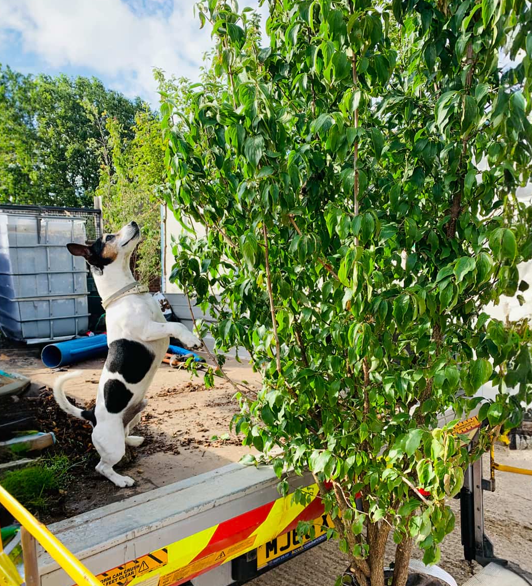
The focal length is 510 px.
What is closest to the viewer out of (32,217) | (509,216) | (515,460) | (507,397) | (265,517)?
(509,216)

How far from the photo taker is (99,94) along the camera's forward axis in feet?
9.53

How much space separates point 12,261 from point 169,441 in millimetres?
1253

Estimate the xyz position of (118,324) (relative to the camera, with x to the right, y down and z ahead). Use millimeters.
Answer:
(-751, 158, 2616)

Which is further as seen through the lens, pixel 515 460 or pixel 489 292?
pixel 515 460

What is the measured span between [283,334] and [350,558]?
129cm

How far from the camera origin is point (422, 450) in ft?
6.46

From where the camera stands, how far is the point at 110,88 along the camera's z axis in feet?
9.61

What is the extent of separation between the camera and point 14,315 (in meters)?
2.66

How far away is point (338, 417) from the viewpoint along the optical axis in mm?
2122

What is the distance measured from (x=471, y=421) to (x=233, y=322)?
1.98m

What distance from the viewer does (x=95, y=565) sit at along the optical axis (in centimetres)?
166

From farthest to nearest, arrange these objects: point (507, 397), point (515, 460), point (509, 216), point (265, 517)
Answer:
point (515, 460) → point (265, 517) → point (507, 397) → point (509, 216)

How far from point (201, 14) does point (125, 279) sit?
1329 millimetres

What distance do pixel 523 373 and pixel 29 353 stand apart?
7.80ft

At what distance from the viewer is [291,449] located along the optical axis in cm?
213

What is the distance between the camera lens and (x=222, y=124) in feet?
5.98

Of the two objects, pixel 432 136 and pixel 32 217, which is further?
pixel 32 217

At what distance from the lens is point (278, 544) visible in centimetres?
246

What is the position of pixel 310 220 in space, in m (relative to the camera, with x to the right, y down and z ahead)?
(0.18, -0.29, 2.03)

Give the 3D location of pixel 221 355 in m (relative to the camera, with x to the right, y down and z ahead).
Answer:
(-0.21, 0.30, 2.45)

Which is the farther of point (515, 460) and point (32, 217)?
point (515, 460)

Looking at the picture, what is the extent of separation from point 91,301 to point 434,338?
1969mm
